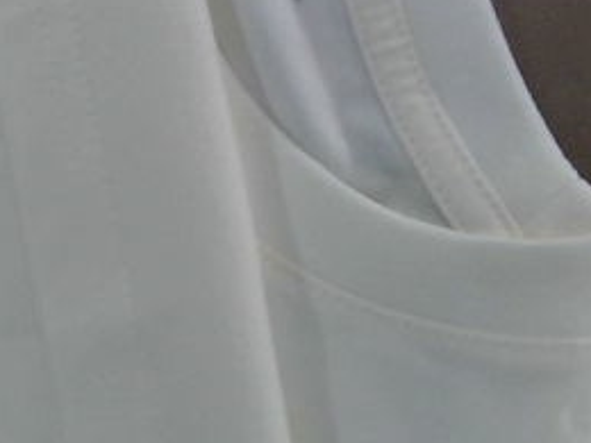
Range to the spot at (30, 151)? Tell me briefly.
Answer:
The spot at (30, 151) has a depth from the camera of 22.2 centimeters.
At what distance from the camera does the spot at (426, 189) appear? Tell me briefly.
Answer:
The spot at (426, 189) has a depth from the camera of 22.5 centimeters.
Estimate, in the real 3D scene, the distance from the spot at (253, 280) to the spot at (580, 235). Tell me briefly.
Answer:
Straight-line distance, the spot at (253, 280) to the spot at (580, 235): 6.9 centimeters.
